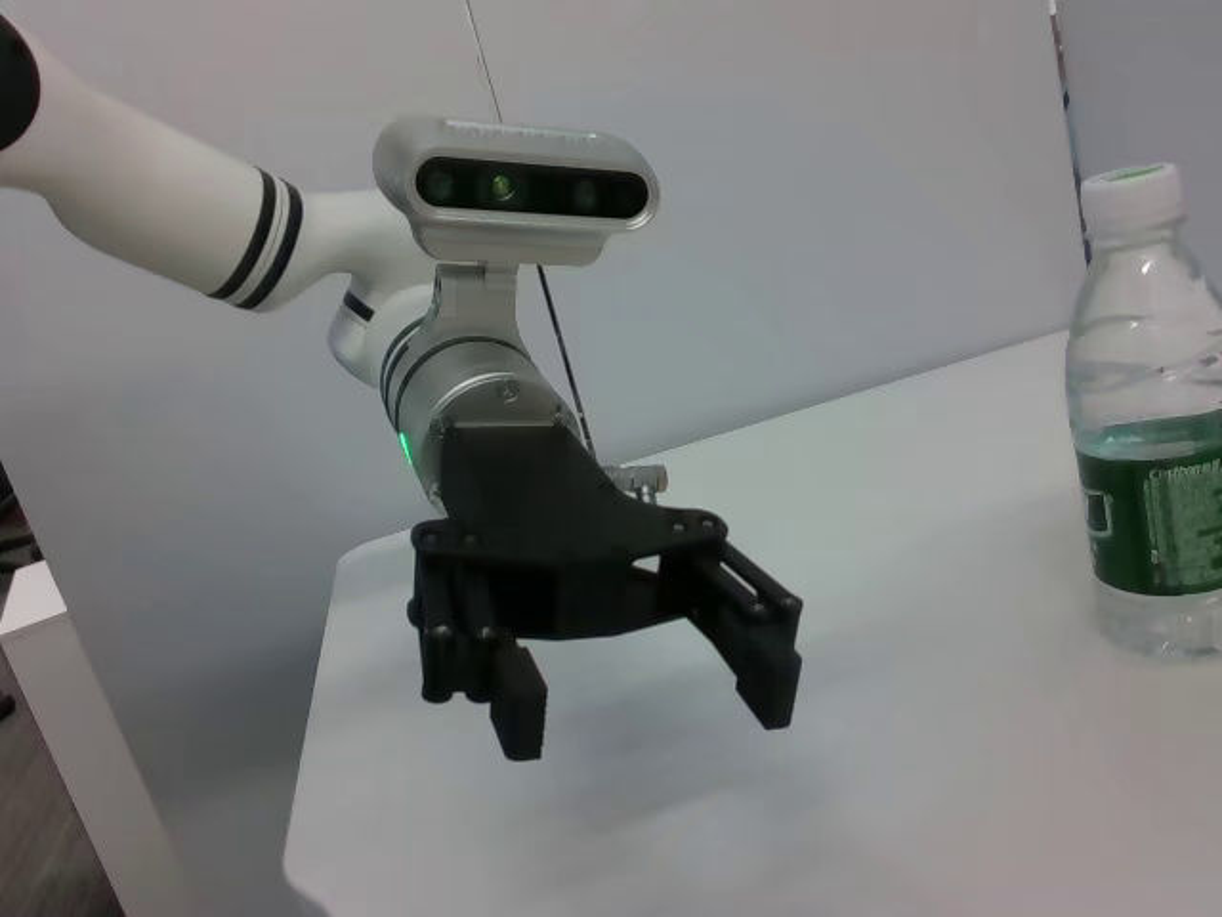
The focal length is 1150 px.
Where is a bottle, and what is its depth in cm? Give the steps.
Pixel: (1142, 354)
Edges: (1143, 169), (1143, 652)
Apparent size = 652 - 169 = 483 px
True size ≈ 18.1 cm
Distance = focal length * true size / apparent size = 1150 * 18.1 / 483 = 43.1 cm
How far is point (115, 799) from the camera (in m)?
0.874
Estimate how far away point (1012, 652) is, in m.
0.468
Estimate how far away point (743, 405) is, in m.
0.855
